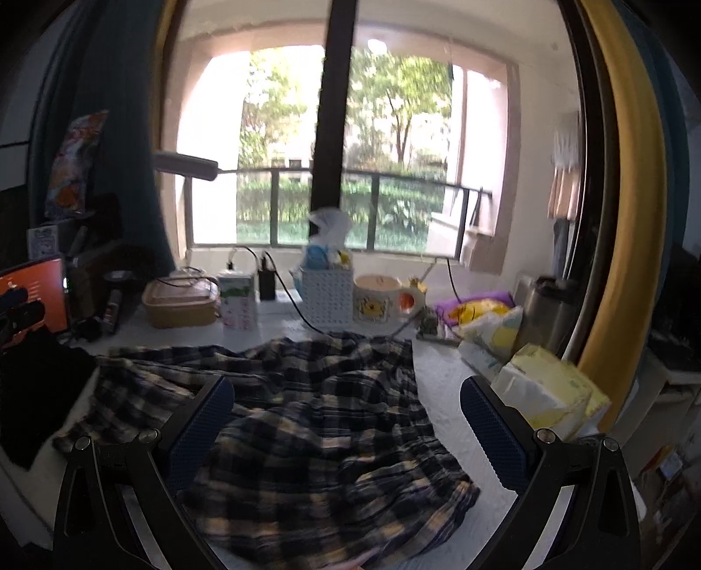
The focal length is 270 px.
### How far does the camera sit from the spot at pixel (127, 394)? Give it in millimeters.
Roughly 243 millimeters from the viewpoint.

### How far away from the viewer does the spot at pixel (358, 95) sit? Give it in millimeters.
It's 1721 millimeters away.

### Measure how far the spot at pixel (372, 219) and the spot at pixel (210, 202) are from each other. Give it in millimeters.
Straight line: 1327 millimeters.

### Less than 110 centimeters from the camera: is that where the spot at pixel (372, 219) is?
nope

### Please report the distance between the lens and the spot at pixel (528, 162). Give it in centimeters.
Maybe 156 centimeters.

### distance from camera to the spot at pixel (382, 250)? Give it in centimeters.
Roughly 220 centimeters.

